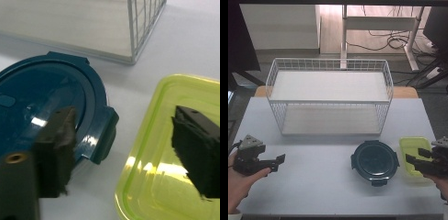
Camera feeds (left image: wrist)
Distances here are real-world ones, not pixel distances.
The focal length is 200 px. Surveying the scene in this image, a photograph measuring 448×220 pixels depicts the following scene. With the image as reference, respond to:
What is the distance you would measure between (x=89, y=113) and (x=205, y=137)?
0.116m

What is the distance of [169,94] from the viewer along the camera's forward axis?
0.691 feet

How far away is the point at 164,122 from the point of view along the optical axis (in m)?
0.237

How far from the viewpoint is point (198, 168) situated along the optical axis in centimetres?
8.0

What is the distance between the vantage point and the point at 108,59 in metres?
0.305

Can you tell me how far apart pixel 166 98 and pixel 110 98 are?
8.4 cm

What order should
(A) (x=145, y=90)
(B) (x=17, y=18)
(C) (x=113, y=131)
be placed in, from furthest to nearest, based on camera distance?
1. (B) (x=17, y=18)
2. (A) (x=145, y=90)
3. (C) (x=113, y=131)

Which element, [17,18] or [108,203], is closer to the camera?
[108,203]

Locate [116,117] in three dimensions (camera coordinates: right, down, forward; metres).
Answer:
(0.005, 0.007, 0.177)

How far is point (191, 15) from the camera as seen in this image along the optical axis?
32.9cm

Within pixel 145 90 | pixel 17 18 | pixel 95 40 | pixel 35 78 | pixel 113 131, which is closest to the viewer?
pixel 113 131

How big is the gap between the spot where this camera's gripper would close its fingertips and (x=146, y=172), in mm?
120

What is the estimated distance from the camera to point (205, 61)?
27.6 cm

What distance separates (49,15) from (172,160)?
13.15 inches

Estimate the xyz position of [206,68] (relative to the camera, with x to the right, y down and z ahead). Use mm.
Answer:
(131, -57, 271)

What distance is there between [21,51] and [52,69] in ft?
0.585

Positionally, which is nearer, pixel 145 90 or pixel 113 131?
pixel 113 131

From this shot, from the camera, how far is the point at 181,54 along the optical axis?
11.38 inches

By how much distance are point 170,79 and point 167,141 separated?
0.230ft

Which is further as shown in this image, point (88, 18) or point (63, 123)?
point (88, 18)

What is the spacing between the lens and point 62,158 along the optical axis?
2.95 inches

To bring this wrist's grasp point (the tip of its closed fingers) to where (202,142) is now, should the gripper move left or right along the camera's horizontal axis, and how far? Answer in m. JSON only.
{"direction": "right", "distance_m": 0.028}

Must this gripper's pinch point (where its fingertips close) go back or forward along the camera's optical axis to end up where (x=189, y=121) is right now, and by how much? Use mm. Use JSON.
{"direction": "back", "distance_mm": 23}

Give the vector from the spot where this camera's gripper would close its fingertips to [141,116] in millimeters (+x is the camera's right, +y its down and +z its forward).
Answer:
(32, 2, 135)

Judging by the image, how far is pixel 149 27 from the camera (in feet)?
1.038

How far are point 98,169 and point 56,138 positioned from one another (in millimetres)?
160

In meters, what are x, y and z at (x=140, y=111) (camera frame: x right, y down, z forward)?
(0.039, 0.002, 0.252)
